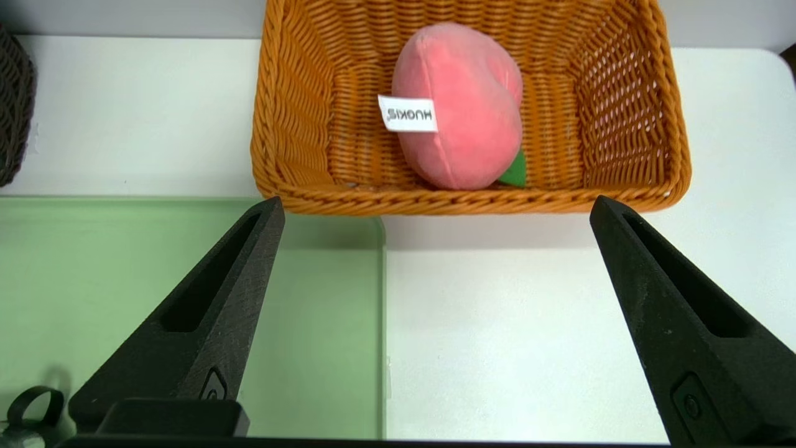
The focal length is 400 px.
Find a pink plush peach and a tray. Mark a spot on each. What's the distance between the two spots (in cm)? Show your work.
Pink plush peach: pixel (460, 106), depth ≈ 24.7 cm
Tray: pixel (125, 248), depth ≈ 33.0 cm
Gap across the image ≈ 27.9 cm
Depth gap = 33.0 − 24.7 = 8.3 cm
Straight-line distance = √(gap across the image² + depth gap²) = √(27.9² + 8.3²) = 29.1 cm
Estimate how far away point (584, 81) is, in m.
0.36
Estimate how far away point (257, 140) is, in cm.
26.5
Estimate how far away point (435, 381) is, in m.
0.31
